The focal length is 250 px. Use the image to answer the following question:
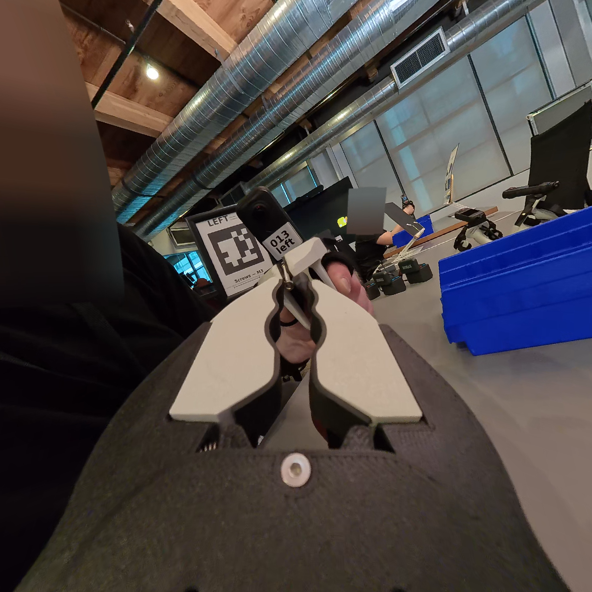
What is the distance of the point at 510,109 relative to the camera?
385.9cm

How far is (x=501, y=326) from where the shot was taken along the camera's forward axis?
30.1cm

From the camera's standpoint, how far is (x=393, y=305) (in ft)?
2.351

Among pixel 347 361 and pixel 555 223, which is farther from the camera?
pixel 555 223

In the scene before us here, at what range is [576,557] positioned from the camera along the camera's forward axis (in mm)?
134

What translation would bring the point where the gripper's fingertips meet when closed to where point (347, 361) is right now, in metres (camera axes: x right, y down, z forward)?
(0.016, 0.028, -0.065)

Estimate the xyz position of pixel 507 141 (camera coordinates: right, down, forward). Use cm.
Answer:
(337.9, -246.2, 397.1)

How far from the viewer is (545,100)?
3690 mm

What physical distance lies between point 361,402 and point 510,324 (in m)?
0.330

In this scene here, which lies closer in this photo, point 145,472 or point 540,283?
point 145,472

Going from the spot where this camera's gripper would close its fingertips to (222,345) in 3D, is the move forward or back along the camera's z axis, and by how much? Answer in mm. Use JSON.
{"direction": "back", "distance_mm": 60}

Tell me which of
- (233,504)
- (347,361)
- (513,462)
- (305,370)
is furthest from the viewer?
(305,370)

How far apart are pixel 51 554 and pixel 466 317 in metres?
0.372

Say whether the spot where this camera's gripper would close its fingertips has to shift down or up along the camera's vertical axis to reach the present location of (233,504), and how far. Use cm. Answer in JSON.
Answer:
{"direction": "down", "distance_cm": 4.6}

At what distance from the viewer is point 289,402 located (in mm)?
430

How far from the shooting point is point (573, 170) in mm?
883

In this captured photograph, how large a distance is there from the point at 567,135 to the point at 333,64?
2.799 meters

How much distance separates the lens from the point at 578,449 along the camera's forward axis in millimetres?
180

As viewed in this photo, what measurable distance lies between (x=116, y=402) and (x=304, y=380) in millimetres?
317

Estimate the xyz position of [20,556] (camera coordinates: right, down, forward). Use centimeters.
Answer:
(-18.2, 17.2, 16.4)

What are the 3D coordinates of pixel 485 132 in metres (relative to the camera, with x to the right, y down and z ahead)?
(3.084, -2.662, 4.042)

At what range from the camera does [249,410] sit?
0.068 meters

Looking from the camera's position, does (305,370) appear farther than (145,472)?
Yes

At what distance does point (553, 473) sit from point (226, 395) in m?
0.245

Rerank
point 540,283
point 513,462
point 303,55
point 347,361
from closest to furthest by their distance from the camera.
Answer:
point 347,361
point 513,462
point 540,283
point 303,55

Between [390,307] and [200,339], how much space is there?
68.5cm

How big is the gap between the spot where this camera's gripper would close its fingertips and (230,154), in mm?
4074
